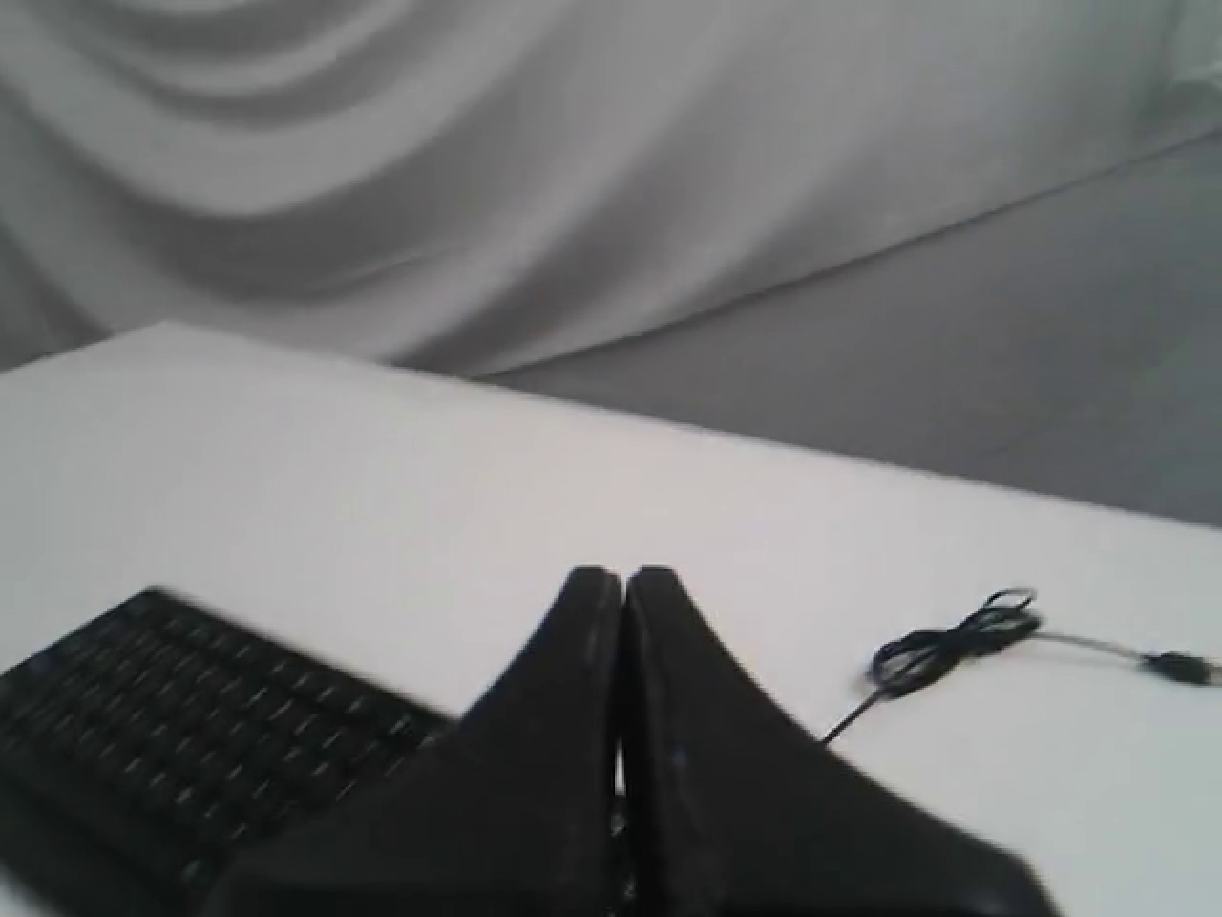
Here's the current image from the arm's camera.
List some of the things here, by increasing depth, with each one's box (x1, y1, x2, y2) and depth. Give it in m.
1. black keyboard: [0, 590, 447, 917], 0.432 m
2. black USB cable: [823, 588, 1222, 745], 0.482 m

